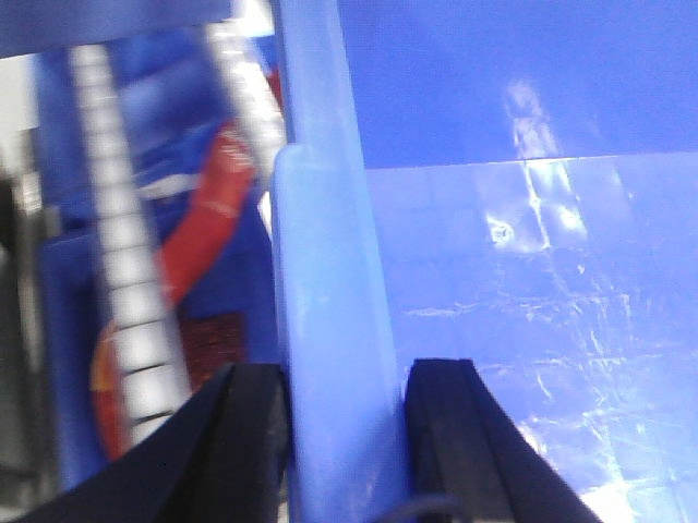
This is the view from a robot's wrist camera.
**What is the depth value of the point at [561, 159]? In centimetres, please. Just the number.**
33.8

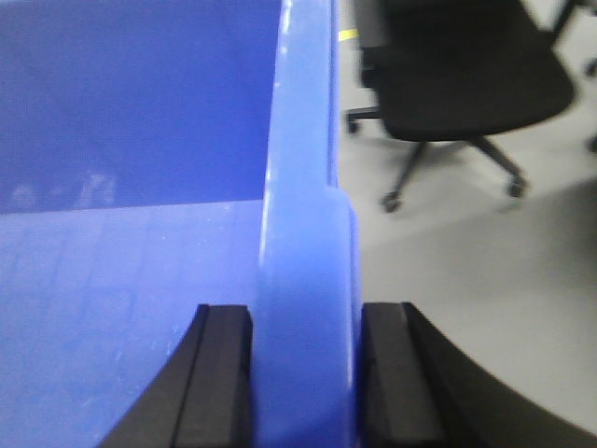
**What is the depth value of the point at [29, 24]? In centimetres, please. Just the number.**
22.1

